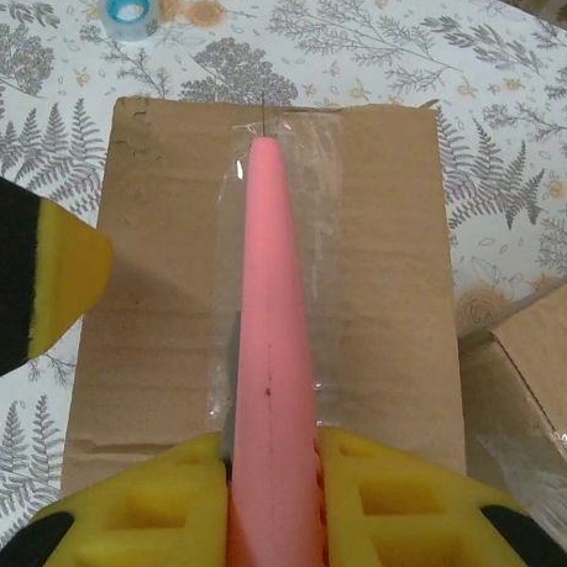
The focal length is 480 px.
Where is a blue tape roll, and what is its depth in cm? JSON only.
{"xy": [129, 4], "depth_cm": 40.8}
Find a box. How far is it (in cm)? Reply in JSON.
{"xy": [562, 378], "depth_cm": 17.3}
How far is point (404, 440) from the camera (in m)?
0.17
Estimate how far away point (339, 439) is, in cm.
8.5
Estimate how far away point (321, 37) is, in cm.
40.7
